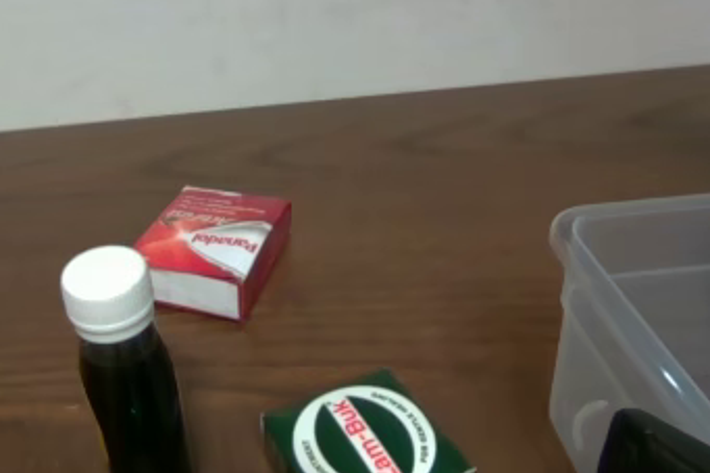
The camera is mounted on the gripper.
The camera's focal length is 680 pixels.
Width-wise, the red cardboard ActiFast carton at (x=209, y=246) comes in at 75 millimetres.
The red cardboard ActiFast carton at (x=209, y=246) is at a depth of 372 millimetres.
